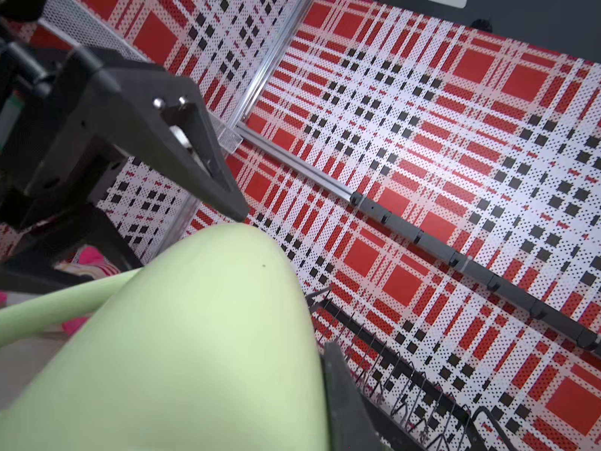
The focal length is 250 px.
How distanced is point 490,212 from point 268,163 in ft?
1.922

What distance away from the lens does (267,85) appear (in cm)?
80.9

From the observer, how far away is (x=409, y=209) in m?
0.609

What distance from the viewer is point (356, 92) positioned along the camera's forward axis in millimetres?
695

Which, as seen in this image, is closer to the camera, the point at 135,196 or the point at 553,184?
the point at 553,184

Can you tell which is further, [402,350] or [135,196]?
[135,196]

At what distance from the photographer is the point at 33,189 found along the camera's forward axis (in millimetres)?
122

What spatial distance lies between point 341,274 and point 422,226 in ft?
0.751

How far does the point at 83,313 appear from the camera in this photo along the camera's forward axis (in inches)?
3.33

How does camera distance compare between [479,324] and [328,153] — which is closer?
[479,324]

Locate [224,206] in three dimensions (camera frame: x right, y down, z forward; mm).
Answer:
(-41, -10, 140)

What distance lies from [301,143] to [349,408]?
2.387 ft

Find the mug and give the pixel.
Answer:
(182, 351)

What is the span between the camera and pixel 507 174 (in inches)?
21.30

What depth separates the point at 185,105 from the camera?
138 mm

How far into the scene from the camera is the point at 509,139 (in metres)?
0.547

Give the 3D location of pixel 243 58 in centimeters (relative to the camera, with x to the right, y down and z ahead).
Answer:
(-16.5, -45.4, 73.5)

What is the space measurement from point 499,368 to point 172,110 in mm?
701
